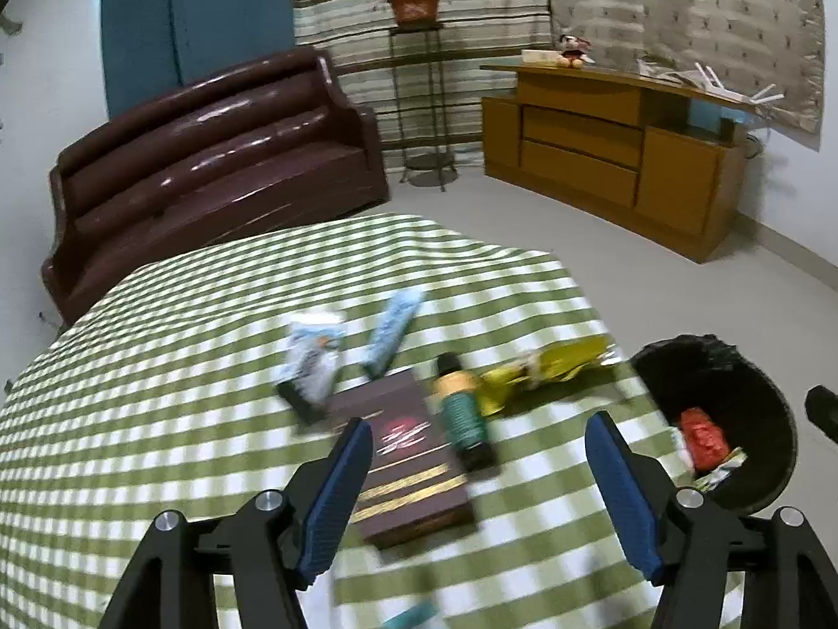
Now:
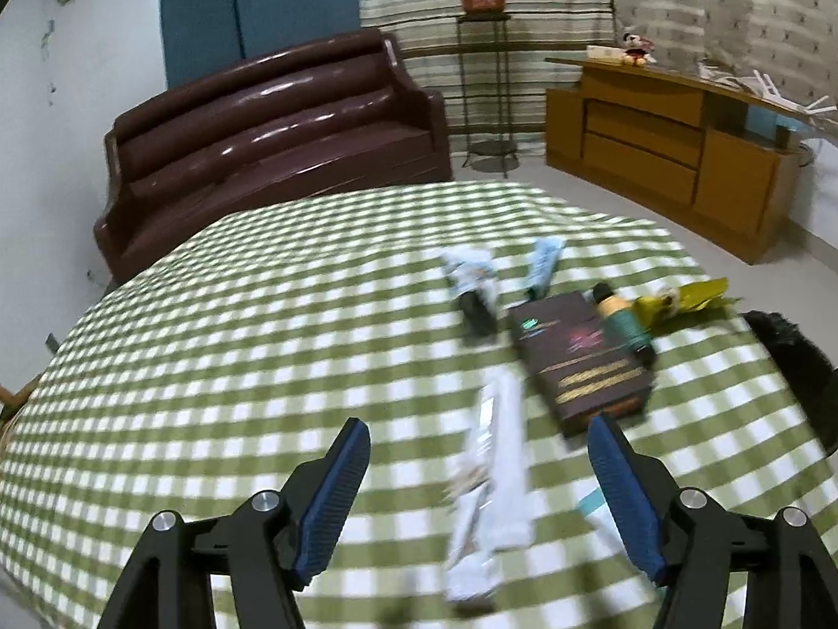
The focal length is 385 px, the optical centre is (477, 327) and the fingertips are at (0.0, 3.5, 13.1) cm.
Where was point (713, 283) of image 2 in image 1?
[592, 342]
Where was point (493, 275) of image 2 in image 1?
[337, 345]
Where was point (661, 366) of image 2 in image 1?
[510, 456]
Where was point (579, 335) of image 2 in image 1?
[399, 431]
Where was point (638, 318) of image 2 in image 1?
[481, 400]
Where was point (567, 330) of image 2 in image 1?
[388, 423]
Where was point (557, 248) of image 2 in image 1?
[413, 303]
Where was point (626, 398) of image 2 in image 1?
[438, 514]
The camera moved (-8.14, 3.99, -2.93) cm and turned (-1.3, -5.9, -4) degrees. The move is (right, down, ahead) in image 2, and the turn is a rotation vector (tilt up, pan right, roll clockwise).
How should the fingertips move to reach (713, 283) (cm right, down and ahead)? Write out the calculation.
Match in image 1: (592, 342)
Lens distortion: too large to triangulate
Estimated depth ≈ 22.4 cm
Right of the camera ≈ 16.0 cm
Down from the camera ≈ -2.9 cm
Offset = (right, down, depth) − fingertips = (16.0, -2.9, 22.4) − (0.0, 3.5, 13.1) = (16.0, -6.4, 9.3) cm
Between the fingers? no
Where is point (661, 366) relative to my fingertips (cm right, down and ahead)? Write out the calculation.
Match in image 1: (510, 456)
Lens distortion: too large to triangulate
Estimated depth ≈ 21.6 cm
Right of the camera ≈ 11.3 cm
Down from the camera ≈ 2.4 cm
Offset = (right, down, depth) − fingertips = (11.3, 2.4, 21.6) − (0.0, 3.5, 13.1) = (11.3, -1.1, 8.5) cm
Between the fingers? no
